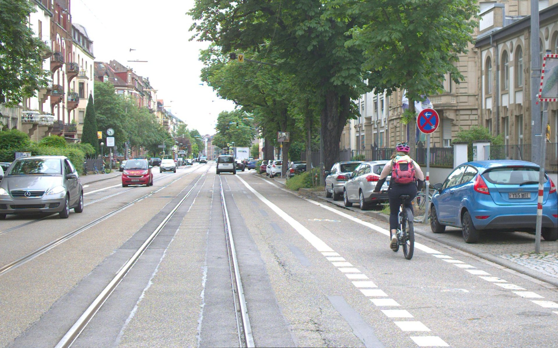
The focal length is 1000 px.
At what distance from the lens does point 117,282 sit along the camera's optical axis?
471 inches

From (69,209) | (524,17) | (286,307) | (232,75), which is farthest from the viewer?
(232,75)

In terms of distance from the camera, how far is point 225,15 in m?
49.5

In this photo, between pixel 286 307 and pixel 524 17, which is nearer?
pixel 286 307

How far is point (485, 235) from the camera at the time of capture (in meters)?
17.5

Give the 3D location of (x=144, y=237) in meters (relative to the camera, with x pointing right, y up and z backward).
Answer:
(-2.44, -1.24, -18.30)

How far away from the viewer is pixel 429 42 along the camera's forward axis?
26.4 meters

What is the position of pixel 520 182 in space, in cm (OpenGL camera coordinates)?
(419, -20, -1715)

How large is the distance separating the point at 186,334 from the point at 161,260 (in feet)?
20.3

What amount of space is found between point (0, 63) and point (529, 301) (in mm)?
35645

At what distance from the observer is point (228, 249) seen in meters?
16.2

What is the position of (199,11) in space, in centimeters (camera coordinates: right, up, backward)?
(-365, 746, -4688)

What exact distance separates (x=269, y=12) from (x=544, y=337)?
138ft

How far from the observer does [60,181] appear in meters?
25.0

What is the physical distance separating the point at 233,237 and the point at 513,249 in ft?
17.1

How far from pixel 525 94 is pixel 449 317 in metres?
42.6

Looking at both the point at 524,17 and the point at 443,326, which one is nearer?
the point at 443,326

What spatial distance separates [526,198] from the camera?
17145mm

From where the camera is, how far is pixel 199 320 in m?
9.22

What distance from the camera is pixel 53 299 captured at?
34.2ft

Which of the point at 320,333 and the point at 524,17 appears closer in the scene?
the point at 320,333

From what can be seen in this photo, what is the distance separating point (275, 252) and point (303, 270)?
2.46 m

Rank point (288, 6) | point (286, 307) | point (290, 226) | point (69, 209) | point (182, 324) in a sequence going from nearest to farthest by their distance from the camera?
1. point (182, 324)
2. point (286, 307)
3. point (290, 226)
4. point (69, 209)
5. point (288, 6)
